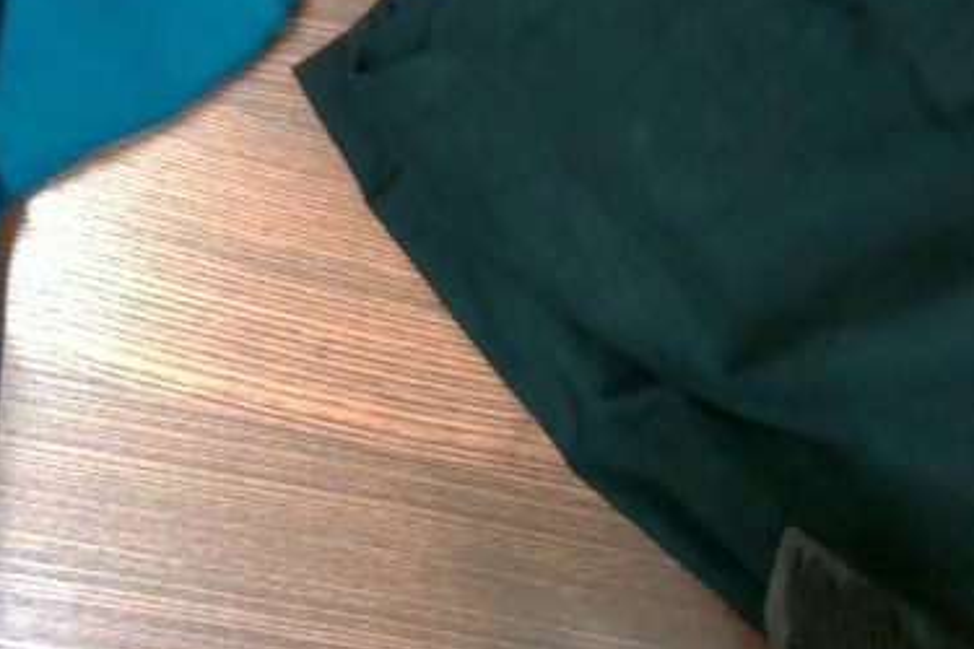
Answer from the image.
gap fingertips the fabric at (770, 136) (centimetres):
26.8
